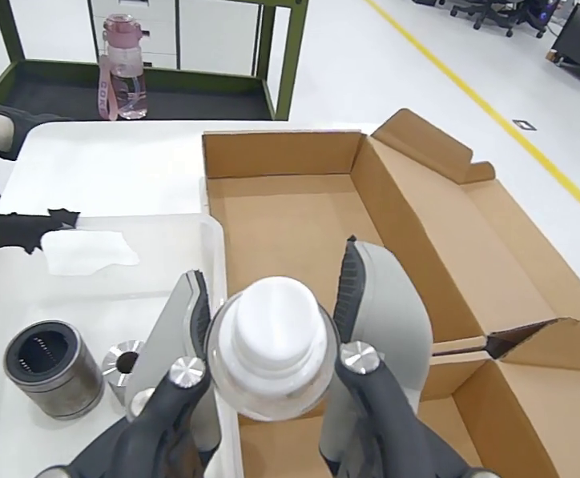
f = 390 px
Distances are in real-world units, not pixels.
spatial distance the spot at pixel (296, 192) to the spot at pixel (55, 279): 29.7 cm.
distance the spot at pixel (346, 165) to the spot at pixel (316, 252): 16.4 cm.
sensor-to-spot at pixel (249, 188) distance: 51.4 cm.
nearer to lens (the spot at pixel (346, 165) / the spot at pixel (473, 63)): The spot at pixel (346, 165).
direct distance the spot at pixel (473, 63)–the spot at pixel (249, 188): 302.5 cm.
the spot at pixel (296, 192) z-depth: 51.7 cm.
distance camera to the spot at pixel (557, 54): 323.2 cm.
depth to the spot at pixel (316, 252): 44.8 cm.
